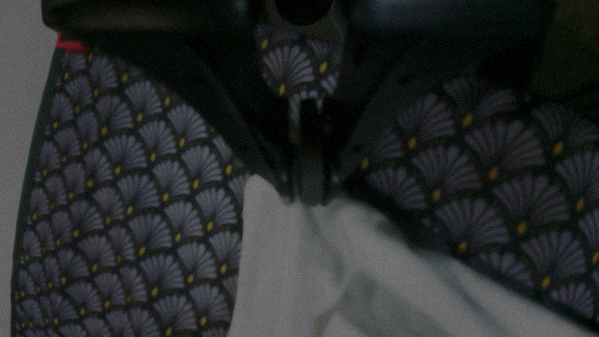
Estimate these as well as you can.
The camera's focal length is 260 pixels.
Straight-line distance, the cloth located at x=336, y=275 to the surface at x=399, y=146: 7 cm.
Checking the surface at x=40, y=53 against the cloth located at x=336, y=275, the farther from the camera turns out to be the surface at x=40, y=53.
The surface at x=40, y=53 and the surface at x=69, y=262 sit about 17 cm from each other.
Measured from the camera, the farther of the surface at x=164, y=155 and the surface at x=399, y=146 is the surface at x=164, y=155.
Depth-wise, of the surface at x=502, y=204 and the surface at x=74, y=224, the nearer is the surface at x=502, y=204.
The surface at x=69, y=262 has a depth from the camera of 20 cm.
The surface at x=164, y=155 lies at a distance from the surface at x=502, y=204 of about 20 cm.
